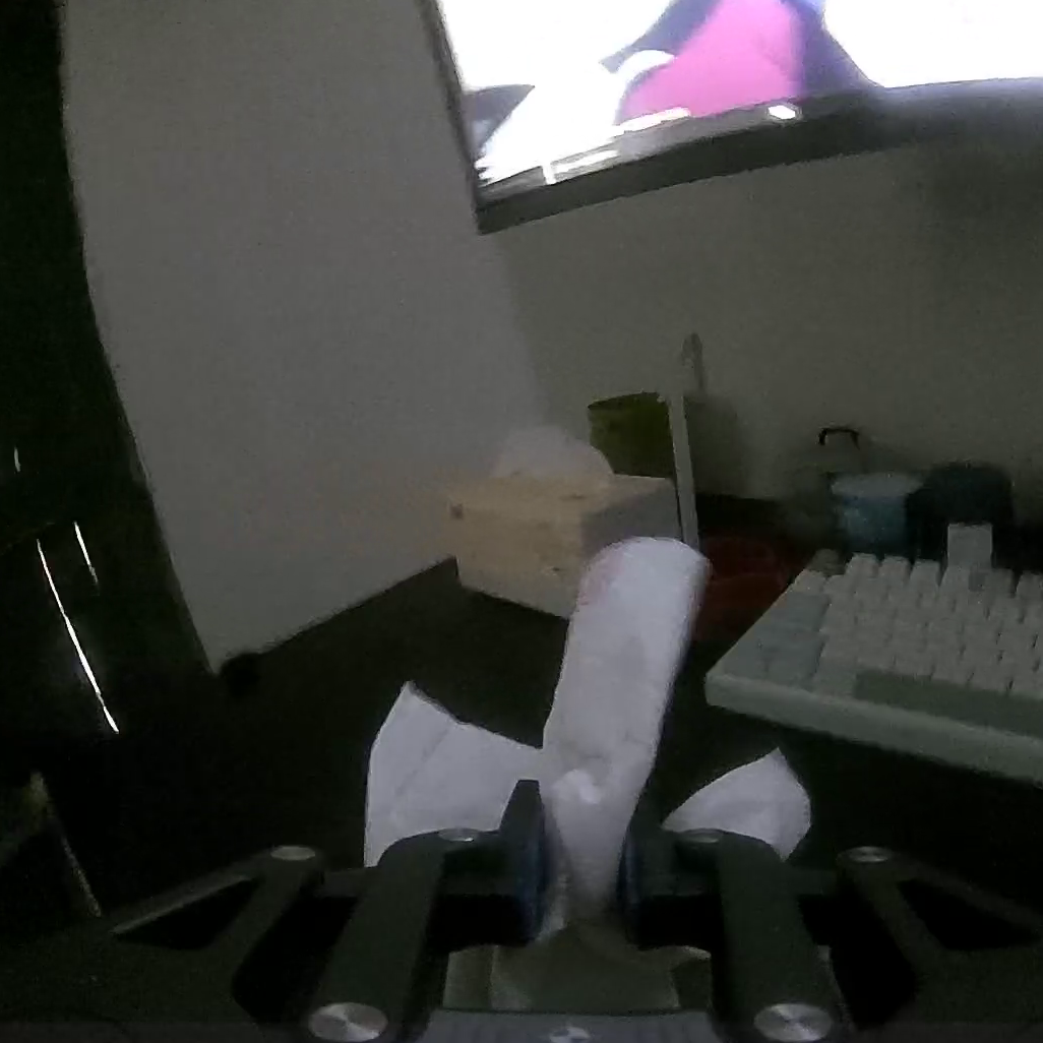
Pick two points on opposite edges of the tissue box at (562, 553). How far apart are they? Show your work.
Actual span ≈ 8.9 cm
Endpoints: (562, 479), (563, 616)
Apparent span = √((563 - 562)² + (616 - 479)²) = 137 px
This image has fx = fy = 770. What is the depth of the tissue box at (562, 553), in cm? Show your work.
Distance = focal length · actual span / apparent span = 770 · 8.9 / 137 = 50.0 cm
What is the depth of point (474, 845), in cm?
9.6
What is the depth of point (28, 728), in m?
1.032
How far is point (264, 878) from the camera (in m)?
0.082
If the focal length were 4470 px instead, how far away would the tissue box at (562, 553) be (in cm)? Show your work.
Distance = focal length · actual span / apparent span = 4470 · 8.9 / 137 = 290.4 cm
